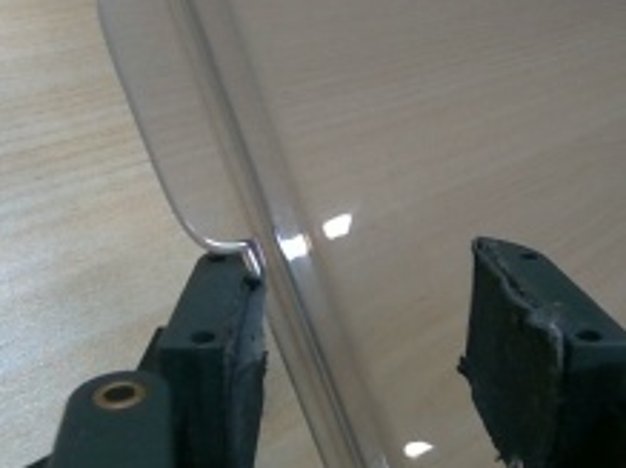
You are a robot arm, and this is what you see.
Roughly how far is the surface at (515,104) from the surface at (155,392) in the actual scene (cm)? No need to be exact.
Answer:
About 17 cm apart.
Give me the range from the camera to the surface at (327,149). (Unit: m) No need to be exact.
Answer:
The surface at (327,149) sits about 0.16 m away.
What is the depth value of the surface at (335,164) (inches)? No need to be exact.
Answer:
Maybe 6 in.
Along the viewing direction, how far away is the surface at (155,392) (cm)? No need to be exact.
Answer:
7 cm, roughly.
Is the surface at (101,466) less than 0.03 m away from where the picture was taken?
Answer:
no
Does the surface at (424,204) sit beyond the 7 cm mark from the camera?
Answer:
yes
